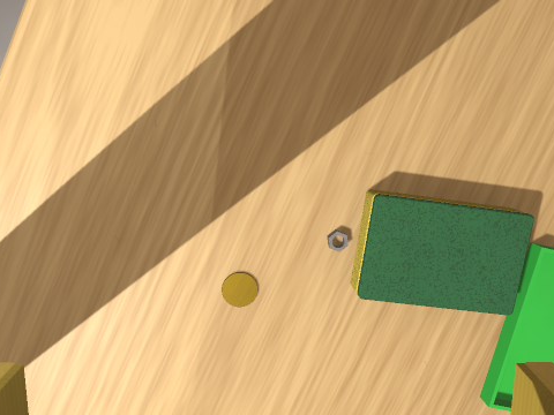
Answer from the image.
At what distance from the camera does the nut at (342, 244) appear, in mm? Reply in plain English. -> Seen from the camera, the nut at (342, 244) lies at a depth of 381 mm.
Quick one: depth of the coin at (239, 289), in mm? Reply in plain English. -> The coin at (239, 289) has a depth from the camera of 383 mm.
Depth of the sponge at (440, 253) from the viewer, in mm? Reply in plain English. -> The depth of the sponge at (440, 253) is 364 mm.
